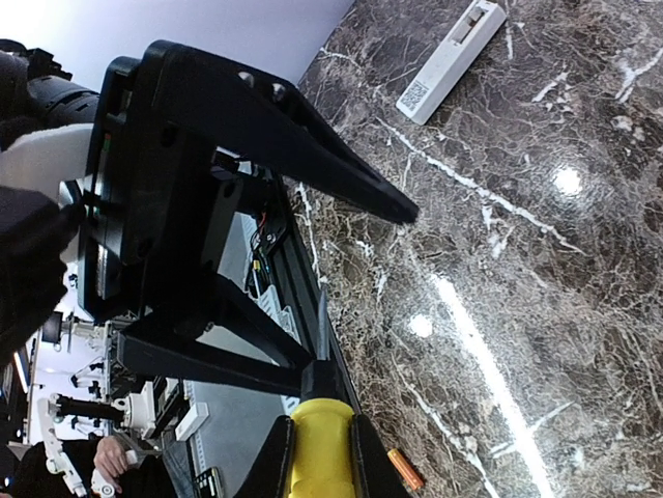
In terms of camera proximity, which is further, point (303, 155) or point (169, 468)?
point (169, 468)

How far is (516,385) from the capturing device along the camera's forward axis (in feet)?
0.690

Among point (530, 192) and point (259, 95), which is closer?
point (259, 95)

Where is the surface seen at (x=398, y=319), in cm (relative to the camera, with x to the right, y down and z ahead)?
(6.9, 6.2, 31.2)

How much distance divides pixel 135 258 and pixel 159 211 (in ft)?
0.062

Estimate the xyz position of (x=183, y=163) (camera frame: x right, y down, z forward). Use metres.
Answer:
(-0.051, -0.032, 0.122)

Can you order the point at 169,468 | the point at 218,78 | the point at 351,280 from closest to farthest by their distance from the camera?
the point at 218,78
the point at 351,280
the point at 169,468

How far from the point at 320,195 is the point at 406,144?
144 mm

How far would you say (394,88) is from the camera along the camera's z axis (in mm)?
378

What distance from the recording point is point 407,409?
0.279 meters

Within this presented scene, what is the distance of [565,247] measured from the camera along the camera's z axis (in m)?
0.203

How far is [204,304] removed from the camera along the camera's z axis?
146 millimetres

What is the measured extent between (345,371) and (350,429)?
28.2cm

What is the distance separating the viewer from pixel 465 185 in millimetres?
281

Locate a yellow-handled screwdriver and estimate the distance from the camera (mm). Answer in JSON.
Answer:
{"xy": [321, 451], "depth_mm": 73}

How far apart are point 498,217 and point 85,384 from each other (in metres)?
3.861

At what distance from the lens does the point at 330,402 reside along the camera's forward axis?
0.295 ft

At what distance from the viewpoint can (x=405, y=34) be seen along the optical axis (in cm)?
38.0
